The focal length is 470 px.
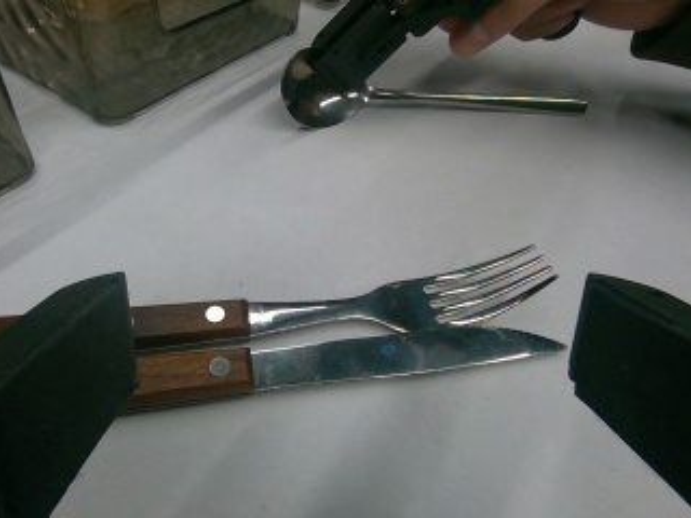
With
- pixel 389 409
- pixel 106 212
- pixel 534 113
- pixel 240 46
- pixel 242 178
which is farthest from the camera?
pixel 534 113

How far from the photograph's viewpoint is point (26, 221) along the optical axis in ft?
0.538

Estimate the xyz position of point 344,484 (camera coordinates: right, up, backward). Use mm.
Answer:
(-1, -62, -128)

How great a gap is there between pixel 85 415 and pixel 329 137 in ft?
0.596

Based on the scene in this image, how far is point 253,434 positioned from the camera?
13.1 cm

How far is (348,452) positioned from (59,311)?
9.1 centimetres

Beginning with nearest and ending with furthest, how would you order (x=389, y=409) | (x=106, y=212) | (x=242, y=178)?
(x=389, y=409), (x=106, y=212), (x=242, y=178)

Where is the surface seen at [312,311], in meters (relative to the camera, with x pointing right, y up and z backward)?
(-0.012, -0.018, -0.159)

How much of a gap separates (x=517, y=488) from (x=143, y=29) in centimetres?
21.7

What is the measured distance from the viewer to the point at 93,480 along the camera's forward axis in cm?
11.6

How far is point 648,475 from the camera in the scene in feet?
0.482

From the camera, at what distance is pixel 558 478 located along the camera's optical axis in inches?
5.53

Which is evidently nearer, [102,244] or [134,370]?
[134,370]

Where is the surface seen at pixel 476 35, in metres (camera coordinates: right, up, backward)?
(0.057, 0.099, -0.212)

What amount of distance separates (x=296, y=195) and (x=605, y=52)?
0.921ft

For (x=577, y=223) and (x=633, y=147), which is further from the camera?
(x=633, y=147)

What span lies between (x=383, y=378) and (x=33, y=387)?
0.108 metres

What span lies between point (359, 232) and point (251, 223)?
1.71 inches

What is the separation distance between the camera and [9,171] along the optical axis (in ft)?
0.551

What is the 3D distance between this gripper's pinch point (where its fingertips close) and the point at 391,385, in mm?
50

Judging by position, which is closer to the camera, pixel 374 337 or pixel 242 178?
pixel 374 337

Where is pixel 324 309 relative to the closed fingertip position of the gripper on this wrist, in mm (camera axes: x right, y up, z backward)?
(-8, -10, -46)

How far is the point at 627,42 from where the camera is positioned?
36.4 centimetres

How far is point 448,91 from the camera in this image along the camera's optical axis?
27.6 centimetres

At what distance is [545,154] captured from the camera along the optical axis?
0.250m

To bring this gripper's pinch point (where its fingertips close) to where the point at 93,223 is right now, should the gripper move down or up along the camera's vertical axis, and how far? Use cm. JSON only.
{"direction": "up", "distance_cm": 2.1}

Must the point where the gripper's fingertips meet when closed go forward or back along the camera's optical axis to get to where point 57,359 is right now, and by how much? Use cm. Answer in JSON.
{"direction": "back", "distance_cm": 5.0}
